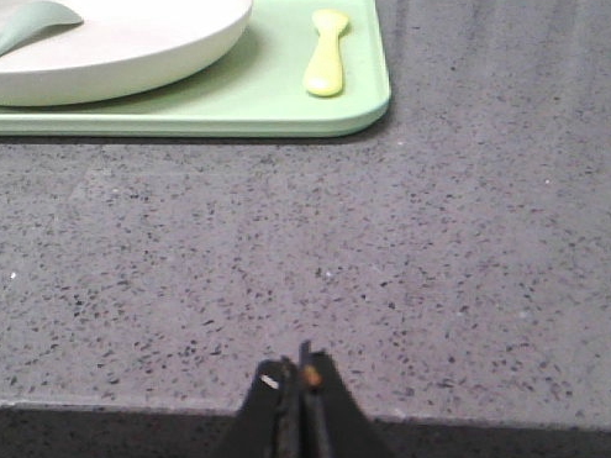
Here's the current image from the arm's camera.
Question: Distance from the surface at <279, 79> to the surface at <332, 377>?
Answer: About 288 millimetres apart.

Question: Given 610 millimetres, is the surface at <63, 75> nearer the camera than that? Return a boolean.
Answer: True

Question: How far is the surface at <162, 432> away from the surface at <324, 88>?
Answer: Roughly 224 millimetres.

Question: What's the z-distance of the surface at <279, 79> from the camera?
Answer: That's 367 millimetres.

Question: The surface at <162, 432> is how far from the camera?
Answer: Maybe 174 millimetres.

